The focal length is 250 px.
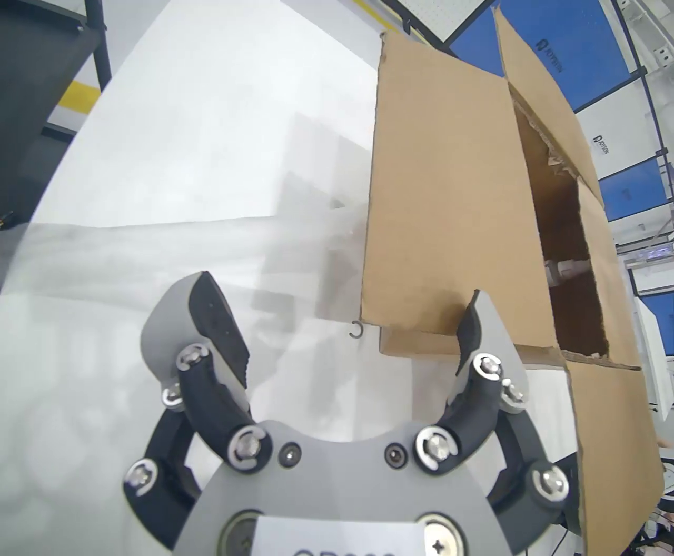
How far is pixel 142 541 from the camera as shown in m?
0.14

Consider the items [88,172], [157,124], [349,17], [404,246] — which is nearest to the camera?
[404,246]

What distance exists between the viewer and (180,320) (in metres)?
0.08

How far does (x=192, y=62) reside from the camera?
226 mm

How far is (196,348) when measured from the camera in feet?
0.25

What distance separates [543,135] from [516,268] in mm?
208

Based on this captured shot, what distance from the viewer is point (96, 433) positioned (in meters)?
0.14

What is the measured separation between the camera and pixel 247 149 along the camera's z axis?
24.0 centimetres

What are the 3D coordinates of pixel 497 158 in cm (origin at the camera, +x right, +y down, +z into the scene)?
(10.7, -8.4, 17.1)

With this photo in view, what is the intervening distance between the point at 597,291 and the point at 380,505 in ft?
1.09

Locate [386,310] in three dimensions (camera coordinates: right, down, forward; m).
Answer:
(0.020, 0.015, 0.120)

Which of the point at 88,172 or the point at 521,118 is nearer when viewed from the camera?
the point at 88,172

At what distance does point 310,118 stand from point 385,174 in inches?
8.30

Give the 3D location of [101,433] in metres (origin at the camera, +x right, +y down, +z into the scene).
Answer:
(-0.146, 0.093, 0.140)

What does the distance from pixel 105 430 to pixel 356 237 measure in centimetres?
26.2

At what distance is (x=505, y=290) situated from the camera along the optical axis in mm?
142

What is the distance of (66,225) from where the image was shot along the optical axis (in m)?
0.15

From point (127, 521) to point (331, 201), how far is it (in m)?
0.30

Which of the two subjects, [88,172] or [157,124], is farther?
[157,124]

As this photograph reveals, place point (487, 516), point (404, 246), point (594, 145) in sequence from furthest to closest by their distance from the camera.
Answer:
point (594, 145) → point (404, 246) → point (487, 516)

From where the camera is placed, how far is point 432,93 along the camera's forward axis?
0.563 ft

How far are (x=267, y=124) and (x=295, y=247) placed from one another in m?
0.14
